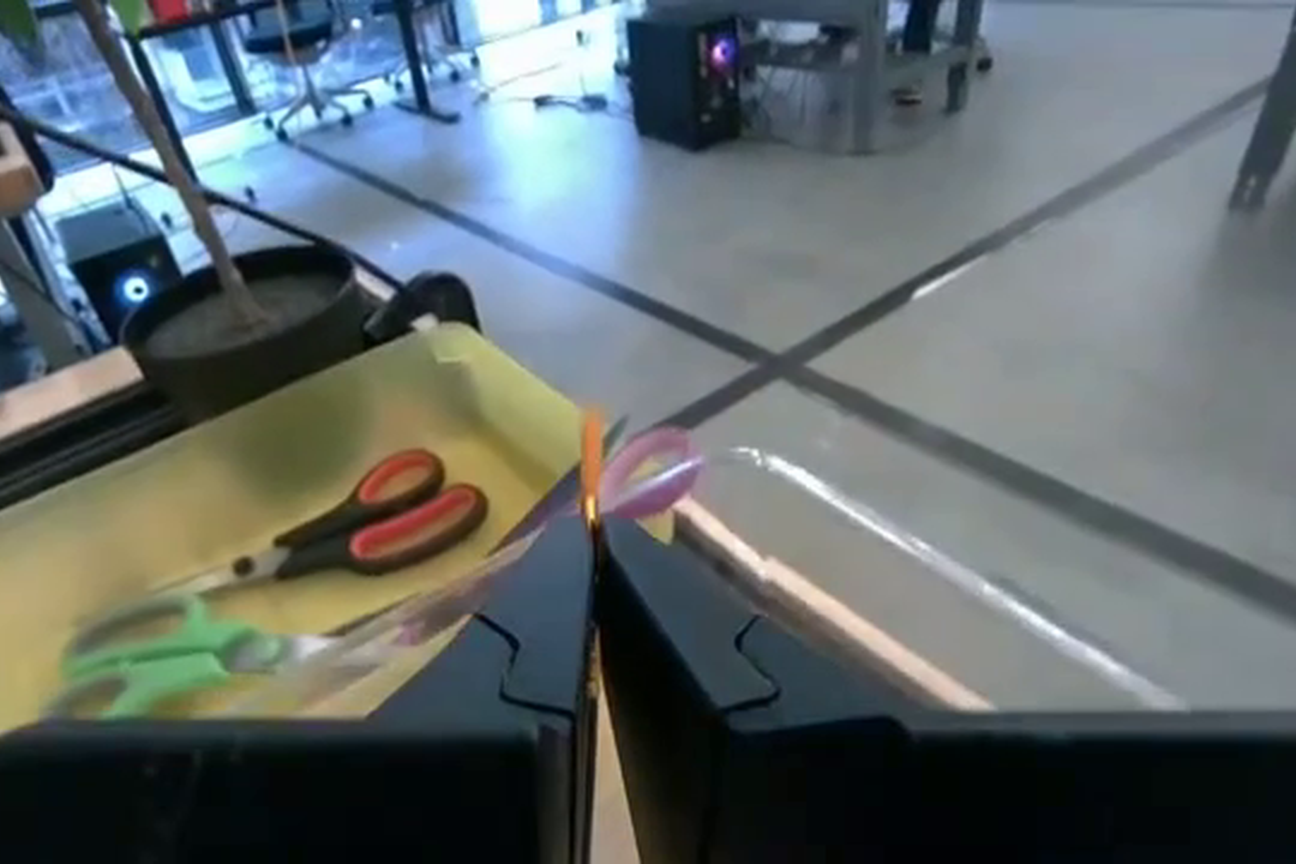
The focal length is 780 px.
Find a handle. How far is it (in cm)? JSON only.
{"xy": [397, 488], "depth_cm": 39.1}
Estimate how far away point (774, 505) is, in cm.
24.3
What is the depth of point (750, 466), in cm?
23.3
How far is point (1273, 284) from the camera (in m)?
1.932
